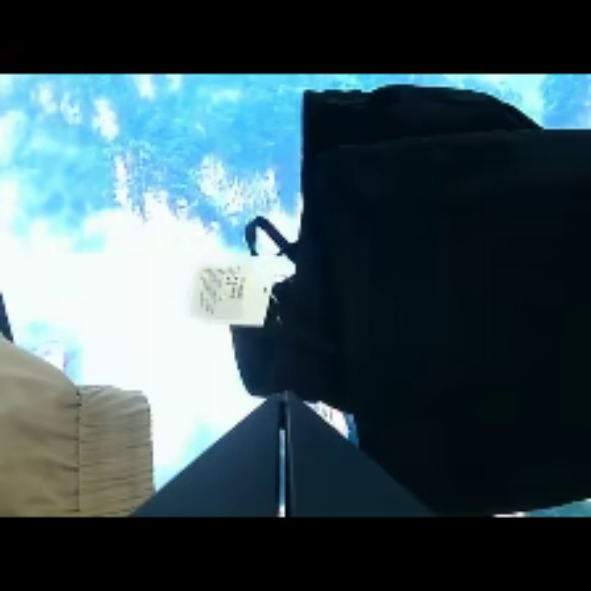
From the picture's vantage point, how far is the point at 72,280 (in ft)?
1.61

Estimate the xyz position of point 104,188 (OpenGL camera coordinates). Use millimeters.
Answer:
(-135, 93, -498)

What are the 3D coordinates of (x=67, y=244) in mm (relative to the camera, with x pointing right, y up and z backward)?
(-163, 49, -495)

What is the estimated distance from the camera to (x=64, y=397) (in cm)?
42.5

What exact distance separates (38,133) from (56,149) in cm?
2.2

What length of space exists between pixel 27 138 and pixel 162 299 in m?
0.18

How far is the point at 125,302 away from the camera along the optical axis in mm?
483

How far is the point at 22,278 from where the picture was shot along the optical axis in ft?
1.62

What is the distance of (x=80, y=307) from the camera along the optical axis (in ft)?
1.59

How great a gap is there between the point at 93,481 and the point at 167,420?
66mm

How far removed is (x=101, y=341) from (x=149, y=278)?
0.196 feet

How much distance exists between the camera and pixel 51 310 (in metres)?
0.49

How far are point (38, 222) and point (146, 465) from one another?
0.684ft

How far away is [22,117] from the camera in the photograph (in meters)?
0.52

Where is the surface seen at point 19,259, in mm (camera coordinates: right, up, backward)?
(-201, 36, -497)

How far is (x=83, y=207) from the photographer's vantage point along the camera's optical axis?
498 mm

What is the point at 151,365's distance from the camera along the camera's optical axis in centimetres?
47.2

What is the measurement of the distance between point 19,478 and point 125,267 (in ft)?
0.55
